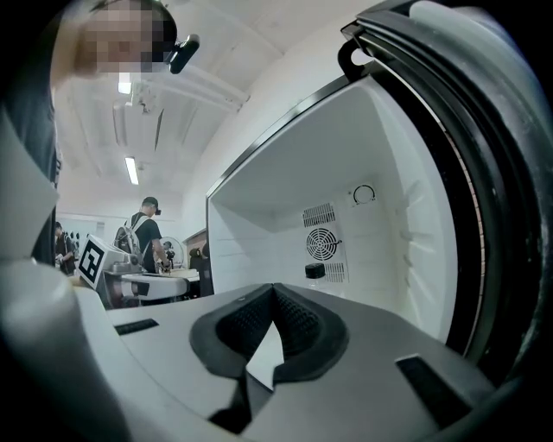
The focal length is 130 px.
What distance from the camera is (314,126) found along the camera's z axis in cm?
13.3

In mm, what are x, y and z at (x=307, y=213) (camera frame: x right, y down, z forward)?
(88, -20, 360)

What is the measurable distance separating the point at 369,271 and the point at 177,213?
192.97 inches

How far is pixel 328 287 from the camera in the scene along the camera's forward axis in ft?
1.001

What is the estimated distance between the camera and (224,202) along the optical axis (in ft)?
1.071

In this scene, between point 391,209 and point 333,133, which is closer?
point 333,133

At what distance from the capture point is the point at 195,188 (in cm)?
253.4

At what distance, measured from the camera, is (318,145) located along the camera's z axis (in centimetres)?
16.1

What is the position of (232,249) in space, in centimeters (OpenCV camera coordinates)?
(-11.5, 7.9, 33.7)

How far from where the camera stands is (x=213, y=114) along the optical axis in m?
1.655

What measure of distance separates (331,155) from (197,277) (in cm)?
184.5

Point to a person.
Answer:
(146, 232)

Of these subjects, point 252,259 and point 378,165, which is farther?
point 252,259

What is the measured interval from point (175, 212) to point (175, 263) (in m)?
1.703

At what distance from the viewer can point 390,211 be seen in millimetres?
209

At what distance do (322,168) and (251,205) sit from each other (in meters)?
0.222

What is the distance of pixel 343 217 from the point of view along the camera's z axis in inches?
11.48

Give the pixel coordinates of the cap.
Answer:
(315, 269)

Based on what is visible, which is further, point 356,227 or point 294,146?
point 356,227
